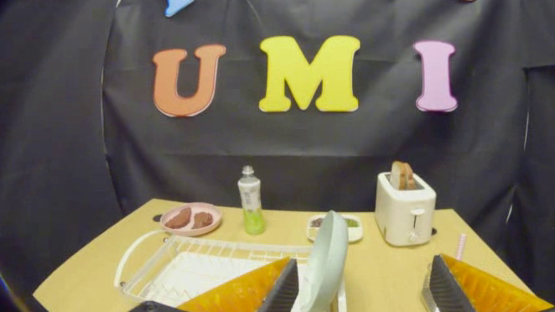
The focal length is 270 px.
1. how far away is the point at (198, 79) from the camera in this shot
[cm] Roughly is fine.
Looks like 96 cm.
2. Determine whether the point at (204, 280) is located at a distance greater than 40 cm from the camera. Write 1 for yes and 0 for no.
1
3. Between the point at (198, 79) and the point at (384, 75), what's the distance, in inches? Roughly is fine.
Around 27 in.
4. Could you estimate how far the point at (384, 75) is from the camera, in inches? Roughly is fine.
Estimated at 34 in.
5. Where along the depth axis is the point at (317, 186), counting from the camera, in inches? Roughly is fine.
Close to 38 in.
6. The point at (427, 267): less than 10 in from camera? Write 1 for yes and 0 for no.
0
